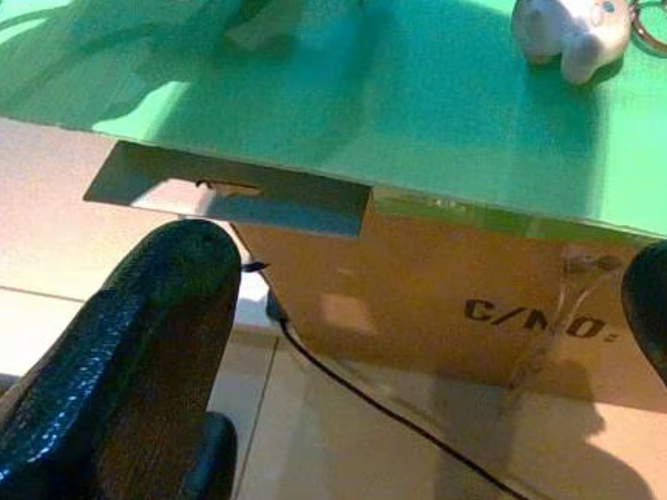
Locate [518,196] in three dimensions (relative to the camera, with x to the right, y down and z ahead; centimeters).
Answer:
(5.7, -1.6, 18.7)

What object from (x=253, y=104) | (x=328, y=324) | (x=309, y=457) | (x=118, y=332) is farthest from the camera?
(x=309, y=457)

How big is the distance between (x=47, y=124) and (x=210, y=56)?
5.9 cm

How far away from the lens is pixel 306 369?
29.16 inches

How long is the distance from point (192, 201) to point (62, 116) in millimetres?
58

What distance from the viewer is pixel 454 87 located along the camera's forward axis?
8.11 inches

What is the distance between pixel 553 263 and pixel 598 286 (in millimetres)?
42

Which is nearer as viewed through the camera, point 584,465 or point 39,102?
point 39,102

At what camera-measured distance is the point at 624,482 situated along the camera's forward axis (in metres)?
0.645

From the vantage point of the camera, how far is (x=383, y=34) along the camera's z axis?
220 millimetres

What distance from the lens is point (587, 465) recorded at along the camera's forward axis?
654 mm

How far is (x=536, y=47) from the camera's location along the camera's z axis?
20.0cm

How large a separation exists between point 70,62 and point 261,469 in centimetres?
57.8

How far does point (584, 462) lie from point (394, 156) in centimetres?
58.0

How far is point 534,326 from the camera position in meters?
0.470

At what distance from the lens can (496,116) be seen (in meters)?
0.199

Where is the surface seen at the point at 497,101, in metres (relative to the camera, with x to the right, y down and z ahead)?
(0.055, -0.049, 0.201)

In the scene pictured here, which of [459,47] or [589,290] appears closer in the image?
[459,47]

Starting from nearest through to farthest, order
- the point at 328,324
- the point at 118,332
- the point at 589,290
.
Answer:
the point at 118,332 → the point at 589,290 → the point at 328,324

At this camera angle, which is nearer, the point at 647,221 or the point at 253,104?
the point at 647,221

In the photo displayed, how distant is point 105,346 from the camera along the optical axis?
2.61 inches

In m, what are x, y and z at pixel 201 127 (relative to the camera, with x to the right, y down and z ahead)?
(-0.044, -0.041, 0.210)

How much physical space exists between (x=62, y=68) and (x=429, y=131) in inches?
5.21
